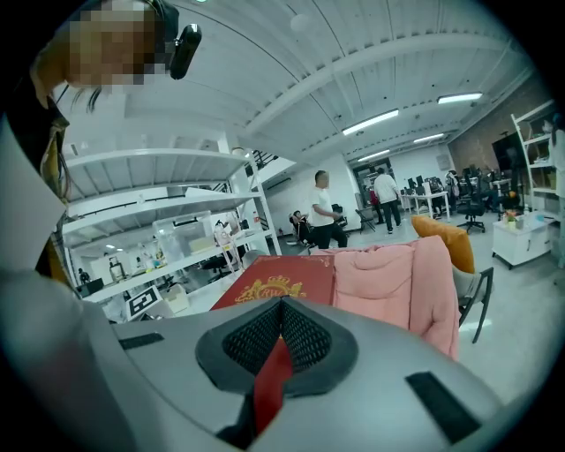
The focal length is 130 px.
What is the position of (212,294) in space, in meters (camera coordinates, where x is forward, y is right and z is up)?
(1.065, -0.644, -0.589)

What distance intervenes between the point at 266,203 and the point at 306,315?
1426 millimetres

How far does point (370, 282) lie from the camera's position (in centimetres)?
50.1

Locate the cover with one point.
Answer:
(282, 287)

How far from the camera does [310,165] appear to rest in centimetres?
440.6

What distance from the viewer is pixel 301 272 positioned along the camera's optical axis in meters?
0.219

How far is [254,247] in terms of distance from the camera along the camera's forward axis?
1.749m

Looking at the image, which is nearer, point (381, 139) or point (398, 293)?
point (398, 293)

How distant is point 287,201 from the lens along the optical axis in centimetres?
524.0

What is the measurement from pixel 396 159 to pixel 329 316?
6.132m

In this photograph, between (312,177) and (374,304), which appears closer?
(374,304)

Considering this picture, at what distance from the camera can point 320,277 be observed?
0.201 meters

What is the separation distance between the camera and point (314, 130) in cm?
264.8

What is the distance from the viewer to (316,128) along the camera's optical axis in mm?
2593

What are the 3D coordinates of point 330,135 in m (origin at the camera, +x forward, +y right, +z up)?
(3.007, 1.270, 2.520)

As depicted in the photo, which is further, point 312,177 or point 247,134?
point 312,177

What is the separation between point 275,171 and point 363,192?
3356 millimetres

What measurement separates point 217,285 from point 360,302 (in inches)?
50.59
